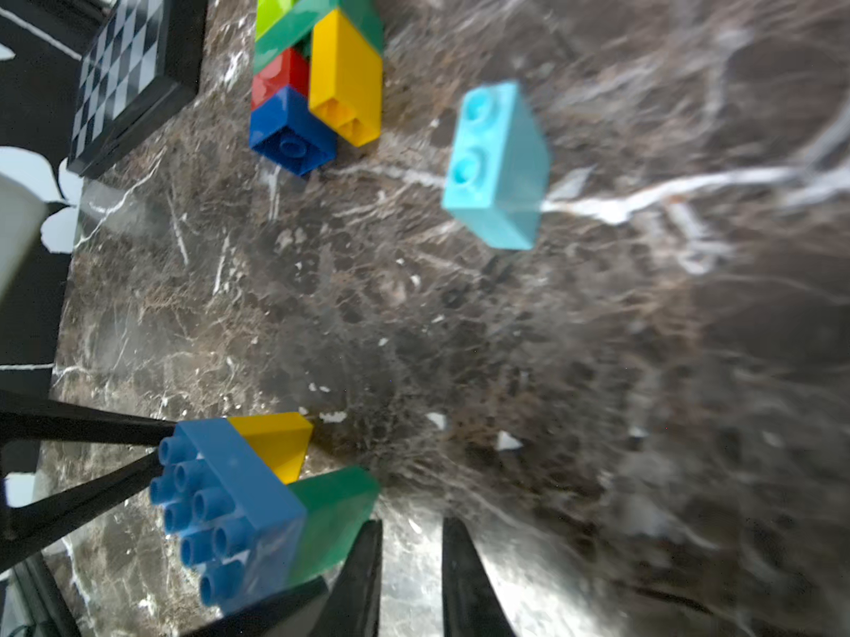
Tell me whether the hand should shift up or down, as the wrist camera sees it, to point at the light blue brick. Up.
